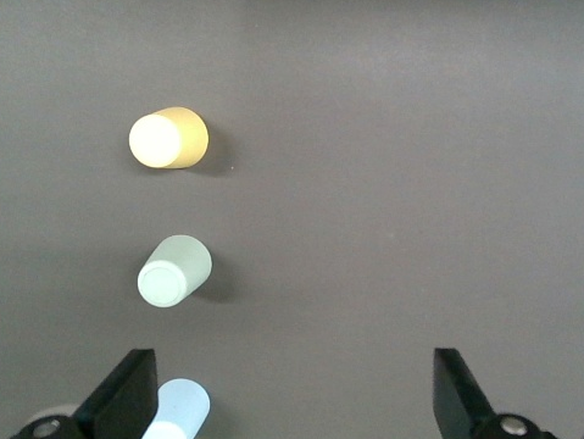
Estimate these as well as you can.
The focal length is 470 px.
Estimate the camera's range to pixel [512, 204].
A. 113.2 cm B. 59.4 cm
B. 59.4 cm
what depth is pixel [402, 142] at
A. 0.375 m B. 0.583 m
B. 0.583 m
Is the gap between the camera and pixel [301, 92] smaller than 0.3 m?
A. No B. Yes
A. No
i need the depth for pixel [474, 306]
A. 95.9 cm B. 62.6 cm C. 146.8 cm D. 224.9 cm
B. 62.6 cm
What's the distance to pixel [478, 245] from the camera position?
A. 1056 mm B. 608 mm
B. 608 mm
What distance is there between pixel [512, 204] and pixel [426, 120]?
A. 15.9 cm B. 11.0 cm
A. 15.9 cm
